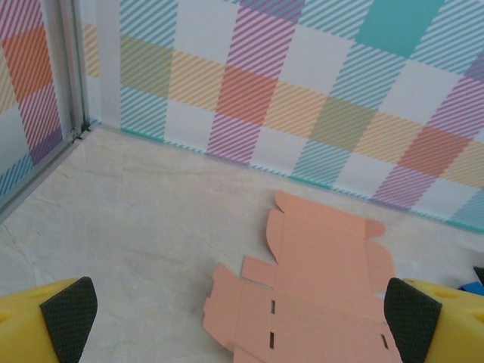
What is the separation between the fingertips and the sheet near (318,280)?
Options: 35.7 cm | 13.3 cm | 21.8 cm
35.7 cm
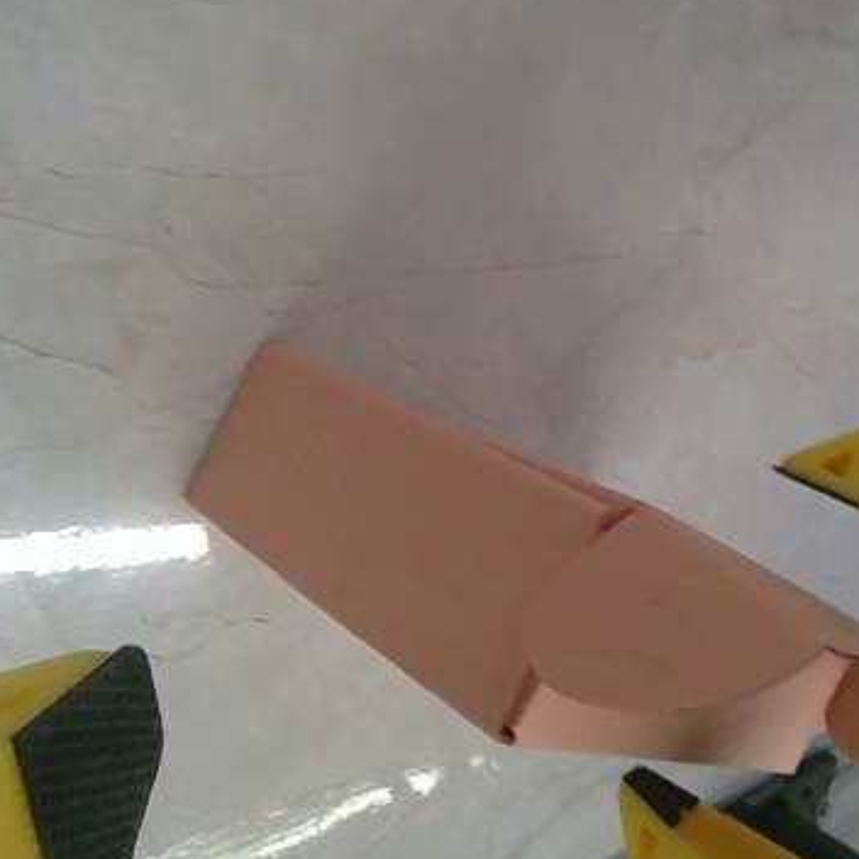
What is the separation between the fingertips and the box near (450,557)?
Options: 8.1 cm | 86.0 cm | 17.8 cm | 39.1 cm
8.1 cm
